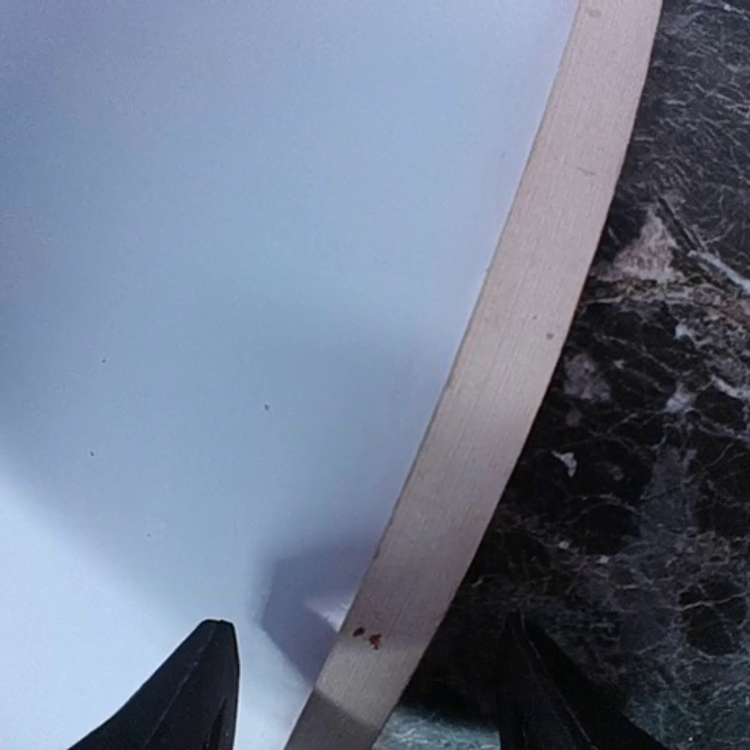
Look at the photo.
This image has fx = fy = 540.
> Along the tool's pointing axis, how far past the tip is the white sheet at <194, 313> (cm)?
5
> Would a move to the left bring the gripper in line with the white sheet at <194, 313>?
yes
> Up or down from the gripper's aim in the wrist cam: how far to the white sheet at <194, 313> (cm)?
up by 5
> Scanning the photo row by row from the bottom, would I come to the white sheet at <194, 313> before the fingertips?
no
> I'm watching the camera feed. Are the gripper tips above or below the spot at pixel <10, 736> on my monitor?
above
